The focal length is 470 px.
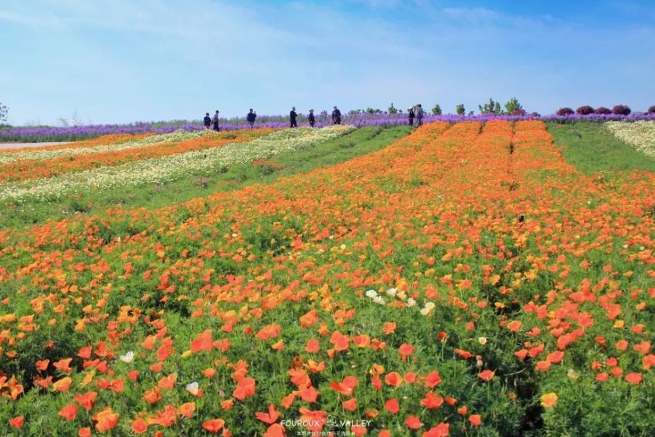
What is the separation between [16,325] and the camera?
16.2 ft

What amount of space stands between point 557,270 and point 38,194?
1441 cm

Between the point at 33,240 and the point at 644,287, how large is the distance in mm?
9553

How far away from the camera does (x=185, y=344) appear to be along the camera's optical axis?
160 inches

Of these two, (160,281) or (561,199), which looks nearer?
(160,281)

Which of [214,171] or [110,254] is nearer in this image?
[110,254]

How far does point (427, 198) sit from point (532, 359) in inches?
236

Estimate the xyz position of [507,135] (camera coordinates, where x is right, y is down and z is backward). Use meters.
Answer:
(9.99, -4.63, -26.06)

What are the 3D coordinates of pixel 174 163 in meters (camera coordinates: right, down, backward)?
(-6.97, -2.51, -21.36)

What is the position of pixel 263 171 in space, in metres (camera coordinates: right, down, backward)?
(-2.51, -1.84, -18.29)

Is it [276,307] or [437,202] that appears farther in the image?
[437,202]

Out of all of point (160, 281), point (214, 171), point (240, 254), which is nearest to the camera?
point (160, 281)

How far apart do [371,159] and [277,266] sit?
12.3 metres

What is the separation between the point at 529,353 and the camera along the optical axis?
3.74m

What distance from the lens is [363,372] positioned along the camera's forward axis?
3360 millimetres

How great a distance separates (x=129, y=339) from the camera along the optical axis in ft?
15.8

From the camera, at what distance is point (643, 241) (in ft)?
19.4

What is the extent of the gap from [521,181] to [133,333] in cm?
1010

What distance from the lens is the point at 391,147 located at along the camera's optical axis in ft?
73.3

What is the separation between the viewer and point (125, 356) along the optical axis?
3.92m

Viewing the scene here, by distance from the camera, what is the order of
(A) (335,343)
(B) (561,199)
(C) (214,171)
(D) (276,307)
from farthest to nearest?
1. (C) (214,171)
2. (B) (561,199)
3. (D) (276,307)
4. (A) (335,343)

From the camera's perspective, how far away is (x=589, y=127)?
33881 mm

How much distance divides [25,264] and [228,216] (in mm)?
3562
